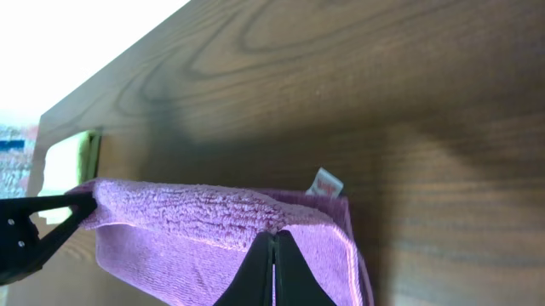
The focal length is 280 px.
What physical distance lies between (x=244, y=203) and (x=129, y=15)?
0.405 metres

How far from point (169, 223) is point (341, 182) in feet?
0.405

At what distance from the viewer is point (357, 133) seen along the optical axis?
191 millimetres

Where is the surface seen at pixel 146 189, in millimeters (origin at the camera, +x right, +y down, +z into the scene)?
(-99, 31, 222)

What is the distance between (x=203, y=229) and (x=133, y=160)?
10.84 inches

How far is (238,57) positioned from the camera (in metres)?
0.284

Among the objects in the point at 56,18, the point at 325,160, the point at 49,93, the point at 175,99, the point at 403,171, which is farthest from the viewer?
the point at 49,93

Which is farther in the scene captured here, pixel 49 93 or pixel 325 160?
pixel 49 93

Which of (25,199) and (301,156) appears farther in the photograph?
(25,199)

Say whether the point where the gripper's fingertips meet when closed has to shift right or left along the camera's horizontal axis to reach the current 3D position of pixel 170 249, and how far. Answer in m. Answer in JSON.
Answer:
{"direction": "left", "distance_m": 0.091}

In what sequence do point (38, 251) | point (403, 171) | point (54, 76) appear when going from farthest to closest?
point (54, 76)
point (38, 251)
point (403, 171)

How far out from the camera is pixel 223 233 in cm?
15.6

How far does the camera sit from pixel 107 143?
1.513 ft

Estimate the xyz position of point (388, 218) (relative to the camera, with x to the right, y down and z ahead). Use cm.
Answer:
(7.3, 4.1, 17.0)

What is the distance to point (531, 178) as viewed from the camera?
0.132 meters

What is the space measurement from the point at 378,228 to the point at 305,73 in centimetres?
13.1

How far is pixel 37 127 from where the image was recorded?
913mm

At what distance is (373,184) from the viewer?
17.9cm

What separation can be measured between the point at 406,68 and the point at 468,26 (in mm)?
38

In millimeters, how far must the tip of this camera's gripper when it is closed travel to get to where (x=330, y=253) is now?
82

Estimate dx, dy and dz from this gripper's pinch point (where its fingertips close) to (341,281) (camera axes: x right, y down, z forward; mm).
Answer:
(43, 43, 69)

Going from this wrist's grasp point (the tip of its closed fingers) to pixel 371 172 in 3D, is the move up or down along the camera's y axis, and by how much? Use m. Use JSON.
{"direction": "up", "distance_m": 0.021}

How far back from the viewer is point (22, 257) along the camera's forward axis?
0.232 meters

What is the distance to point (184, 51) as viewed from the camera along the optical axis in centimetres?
35.2

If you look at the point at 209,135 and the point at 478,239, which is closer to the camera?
the point at 478,239

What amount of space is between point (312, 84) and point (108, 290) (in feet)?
1.272

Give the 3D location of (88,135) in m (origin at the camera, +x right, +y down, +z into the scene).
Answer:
(-0.307, -0.027, 0.462)
